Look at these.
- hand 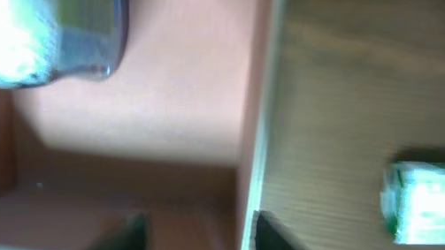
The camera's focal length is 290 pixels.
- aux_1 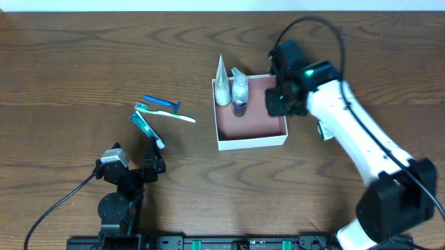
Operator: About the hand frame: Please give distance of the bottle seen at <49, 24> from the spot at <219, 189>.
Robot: 6.6 in
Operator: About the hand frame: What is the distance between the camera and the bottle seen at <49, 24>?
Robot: 4.4 in
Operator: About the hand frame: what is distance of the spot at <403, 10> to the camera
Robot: 8.3 in
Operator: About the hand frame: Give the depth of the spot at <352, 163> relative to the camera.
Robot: 9.2 in
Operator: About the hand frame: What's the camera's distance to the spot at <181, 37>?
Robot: 8.3 in
